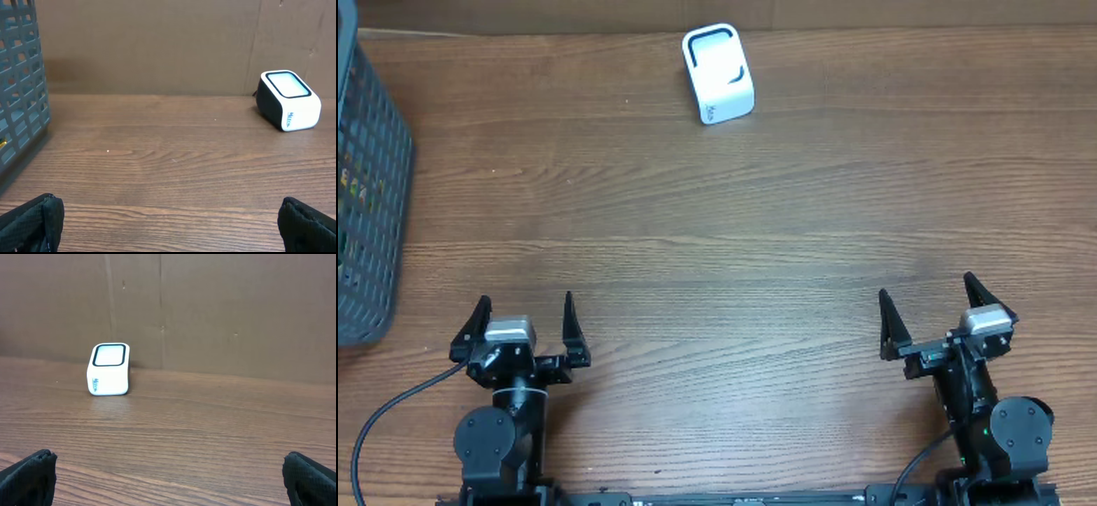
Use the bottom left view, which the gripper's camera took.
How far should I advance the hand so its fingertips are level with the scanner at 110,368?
393 millimetres forward.
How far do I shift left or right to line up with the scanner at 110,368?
Should be 146 millimetres to the left.
